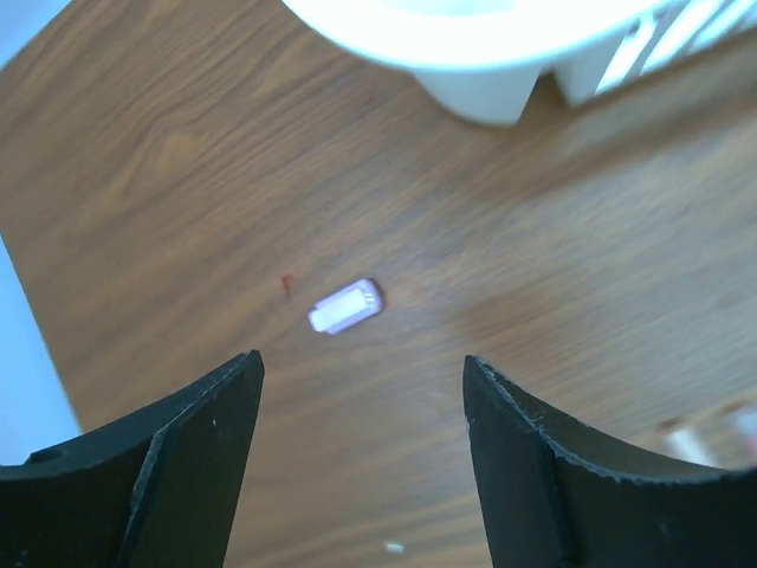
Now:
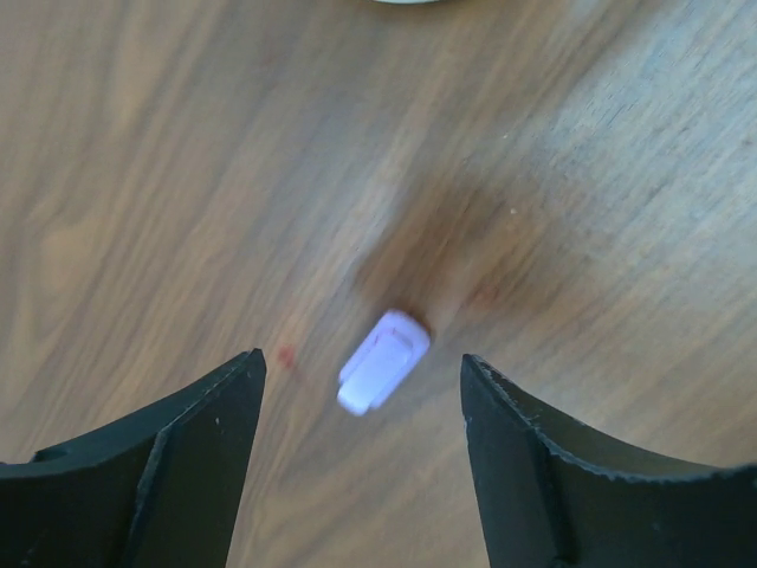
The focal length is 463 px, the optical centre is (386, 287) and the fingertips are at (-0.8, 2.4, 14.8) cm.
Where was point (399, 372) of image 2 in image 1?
[353, 315]
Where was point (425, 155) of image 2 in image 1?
[429, 198]
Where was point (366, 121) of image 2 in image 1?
[405, 163]
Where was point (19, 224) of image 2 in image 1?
[158, 118]
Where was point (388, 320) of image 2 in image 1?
[363, 283]
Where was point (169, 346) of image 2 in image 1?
[213, 240]
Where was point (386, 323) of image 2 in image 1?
[360, 284]
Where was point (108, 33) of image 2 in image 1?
[279, 40]
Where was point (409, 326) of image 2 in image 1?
[374, 292]
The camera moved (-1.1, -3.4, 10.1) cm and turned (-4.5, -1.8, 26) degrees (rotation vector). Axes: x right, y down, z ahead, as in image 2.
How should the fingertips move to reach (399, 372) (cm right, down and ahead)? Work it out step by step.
Match in image 1: (353, 315)
Lens distortion: small
Corrected for the turn = (353, 315) rotated by (4.5, 1.8, -26) degrees = (375, 288)
Parallax in y = 288 - 372 = -84 px
Pixels from centre = 288 - 287 = 1 px
Depth = (focal length × move down - pixels from centre × move ahead) / parallax = (463 × (-3.4) - 1 × 10.1) / (-84) = (-1574.2 - 10.1) / (-84) = -1584.3 / (-84) = 18.9 cm
Right of the camera = (x - centre x) × depth / focal length = (399 - 386) × 18.9 / 463 = 0.5 cm
Down from the camera = (y - centre y) × depth / focal length = (372 - 287) × 18.9 / 463 = 3.5 cm
From the fingertips = (right, down, depth) - fingertips = (0.5, 3.5, 18.9) - (-0.8, 2.4, 14.8) = (1.3, 1.1, 4.1) cm
Between the fingers? no
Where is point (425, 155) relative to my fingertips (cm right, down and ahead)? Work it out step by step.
Match in image 1: (429, 198)
Lens distortion: small
Corrected for the turn = (429, 198) rotated by (4.5, 1.8, -26) degrees = (392, 147)
Parallax in x = 392 - 425 = -33 px
Pixels from centre = 392 - 386 = 6 px
Depth = (focal length × move right - pixels from centre × move ahead) / parallax = (463 × (-1.1) - 6 × 10.1) / (-33) = (-509.3 - 60.6) / (-33) = -569.9 / (-33) = 17.3 cm
Right of the camera = (x - centre x) × depth / focal length = (425 - 386) × 17.3 / 463 = 1.5 cm
Down from the camera = (y - centre y) × depth / focal length = (155 - 287) × 17.3 / 463 = -4.9 cm
From the fingertips = (right, down, depth) - fingertips = (1.5, -4.9, 17.3) - (-0.8, 2.4, 14.8) = (2.3, -7.3, 2.5) cm
Between the fingers? no
